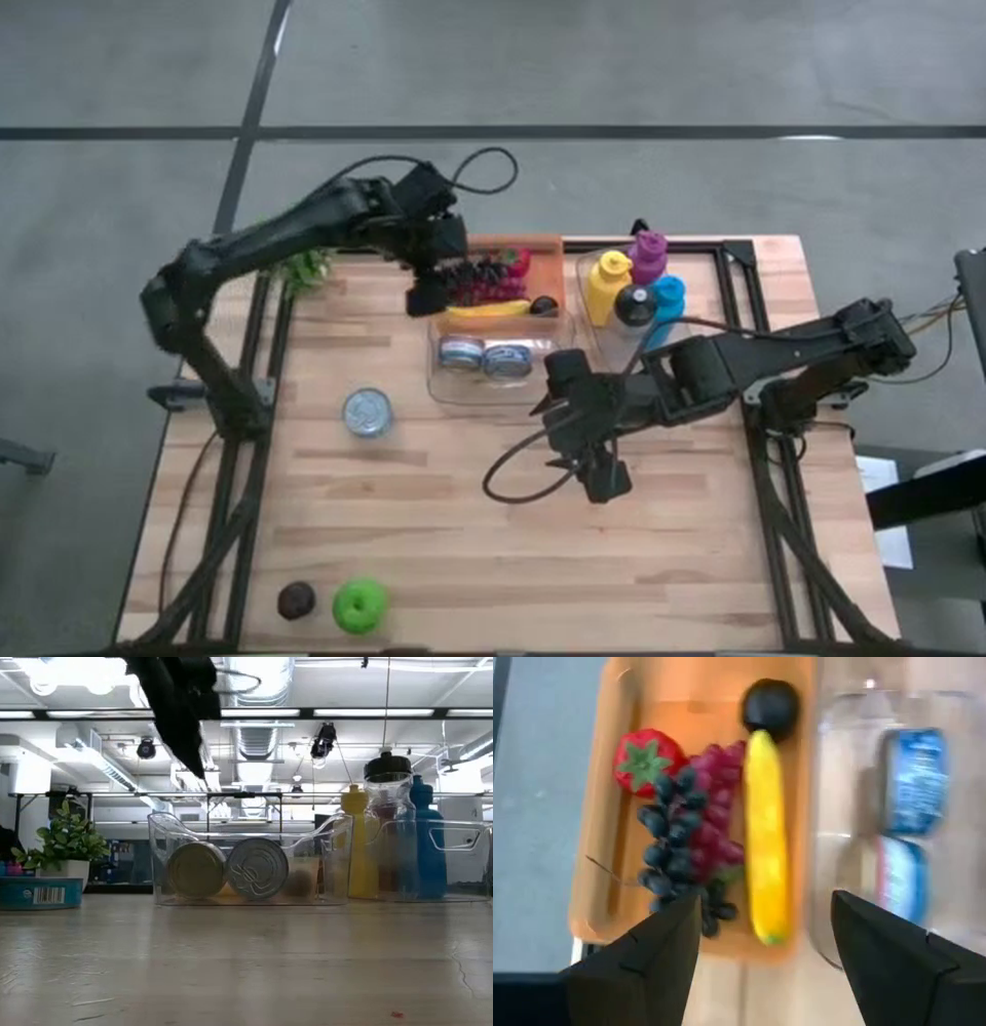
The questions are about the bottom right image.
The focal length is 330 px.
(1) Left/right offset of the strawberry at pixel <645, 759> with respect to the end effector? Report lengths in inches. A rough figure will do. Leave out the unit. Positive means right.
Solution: -4
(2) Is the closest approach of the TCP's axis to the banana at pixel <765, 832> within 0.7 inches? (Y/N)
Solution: N
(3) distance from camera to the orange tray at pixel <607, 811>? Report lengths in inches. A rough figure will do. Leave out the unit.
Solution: 12
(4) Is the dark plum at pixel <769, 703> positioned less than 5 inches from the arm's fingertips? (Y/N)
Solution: N
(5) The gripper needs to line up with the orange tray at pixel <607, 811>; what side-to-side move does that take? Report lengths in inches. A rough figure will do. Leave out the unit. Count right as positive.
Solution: -5
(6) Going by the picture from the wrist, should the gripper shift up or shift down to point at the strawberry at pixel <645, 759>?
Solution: up
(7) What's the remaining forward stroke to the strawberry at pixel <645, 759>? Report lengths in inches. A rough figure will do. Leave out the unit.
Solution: 8
